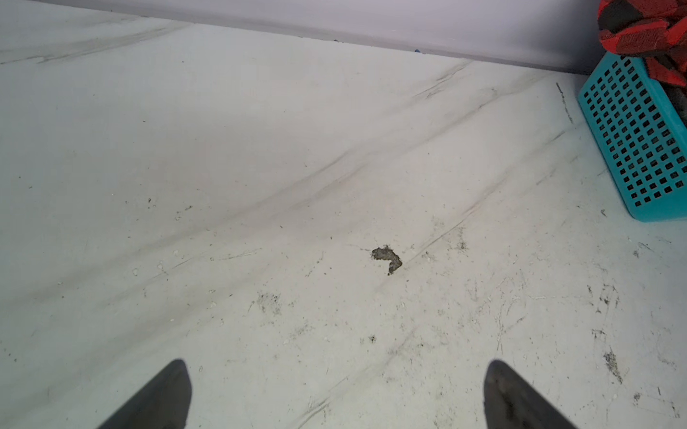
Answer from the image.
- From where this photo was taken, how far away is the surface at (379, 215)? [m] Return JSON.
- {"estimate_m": 0.345}
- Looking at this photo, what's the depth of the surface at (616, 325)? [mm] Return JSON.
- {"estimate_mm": 361}
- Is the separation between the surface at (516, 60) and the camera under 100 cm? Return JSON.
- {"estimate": true}
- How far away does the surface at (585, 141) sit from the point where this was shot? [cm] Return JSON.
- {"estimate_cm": 45.6}
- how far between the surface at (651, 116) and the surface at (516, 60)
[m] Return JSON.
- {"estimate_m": 0.201}
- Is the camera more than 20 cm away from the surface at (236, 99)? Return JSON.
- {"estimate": true}
